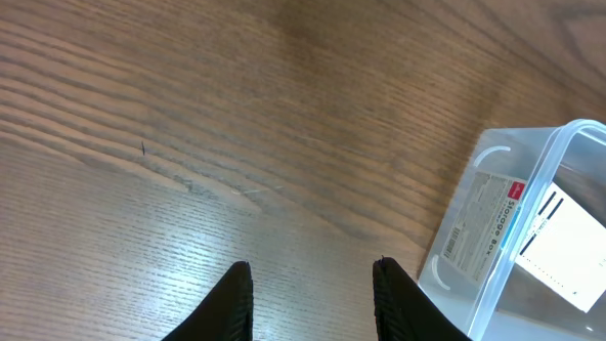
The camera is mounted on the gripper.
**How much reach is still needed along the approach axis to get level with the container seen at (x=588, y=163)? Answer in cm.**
22.4cm

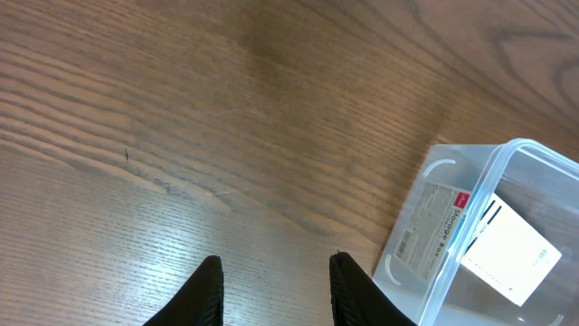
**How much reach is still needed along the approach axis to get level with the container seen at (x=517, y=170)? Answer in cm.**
22.5cm

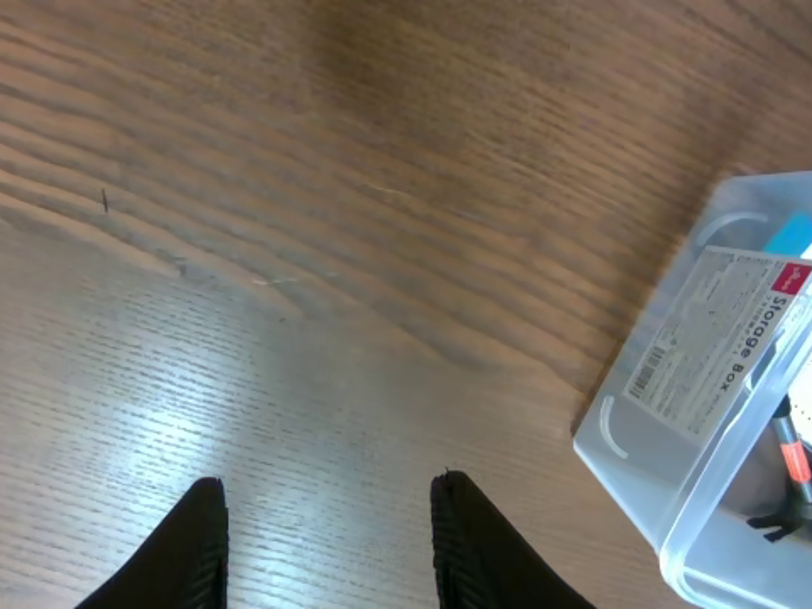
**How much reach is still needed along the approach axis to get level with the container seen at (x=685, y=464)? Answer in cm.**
9.4cm

